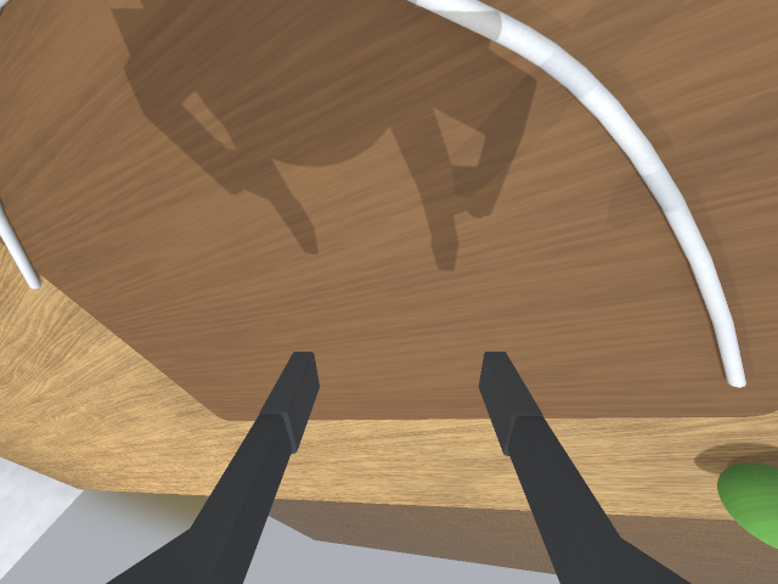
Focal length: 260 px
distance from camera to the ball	141mm
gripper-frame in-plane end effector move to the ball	189mm right, then 100mm down
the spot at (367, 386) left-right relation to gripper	left
